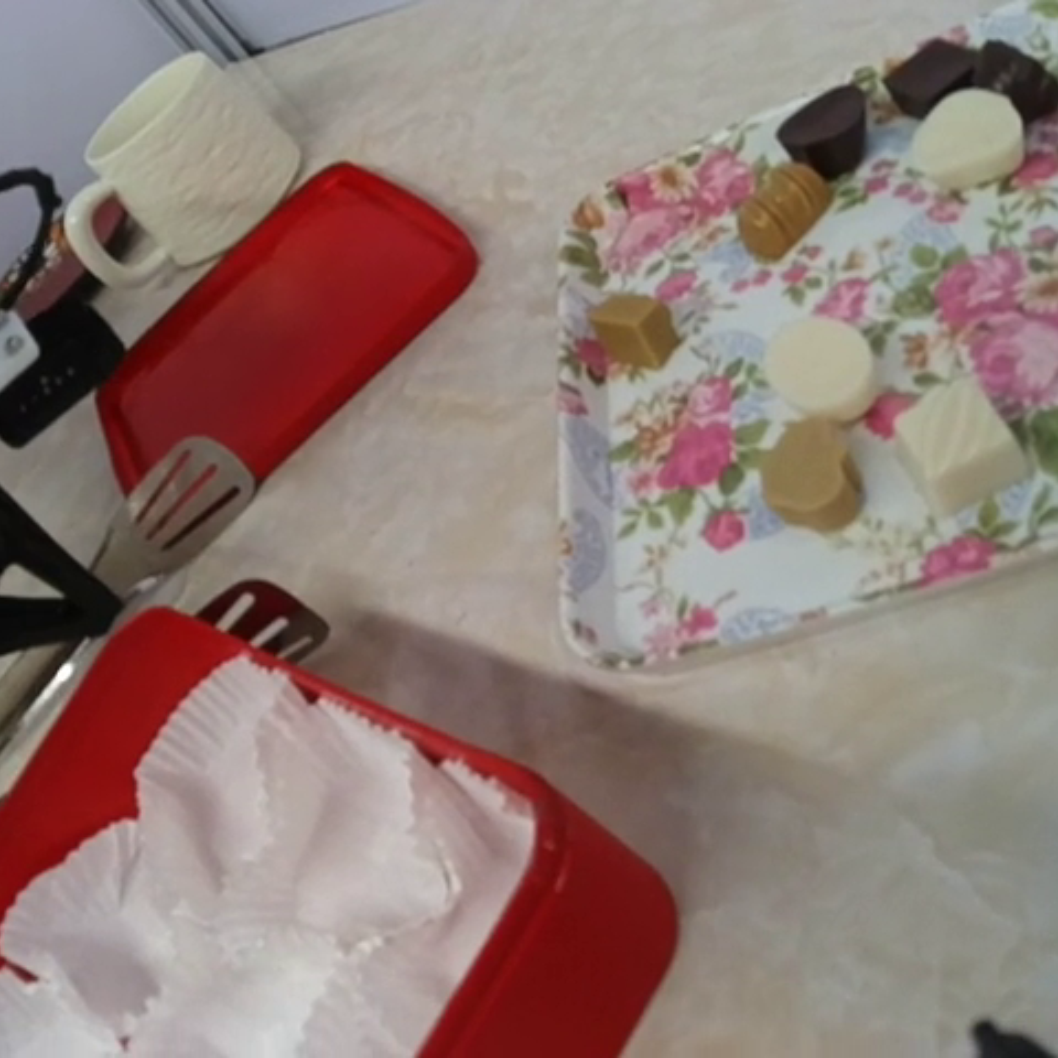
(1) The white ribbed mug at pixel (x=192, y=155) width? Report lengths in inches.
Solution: Around 5.3 in.
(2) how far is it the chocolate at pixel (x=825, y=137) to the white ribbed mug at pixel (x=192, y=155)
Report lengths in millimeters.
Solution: Around 358 mm.
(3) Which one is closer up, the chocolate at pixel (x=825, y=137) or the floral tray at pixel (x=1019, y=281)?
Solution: The floral tray.
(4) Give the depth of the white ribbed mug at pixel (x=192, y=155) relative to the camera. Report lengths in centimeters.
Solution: Around 58.1 cm.
